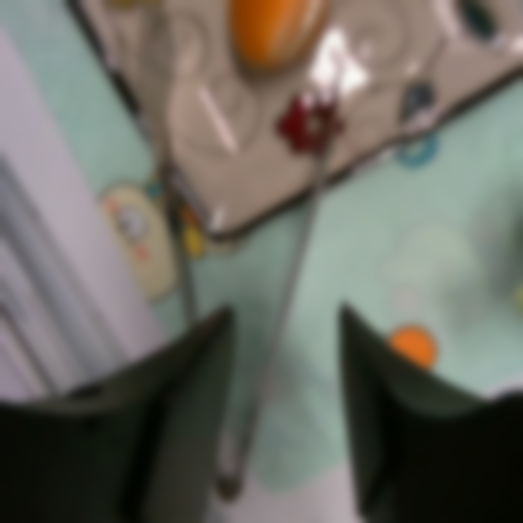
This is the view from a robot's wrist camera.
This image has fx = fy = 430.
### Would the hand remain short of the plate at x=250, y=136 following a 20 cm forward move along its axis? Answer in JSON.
{"result": false}

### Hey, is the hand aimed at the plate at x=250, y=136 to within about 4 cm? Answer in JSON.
{"result": true}

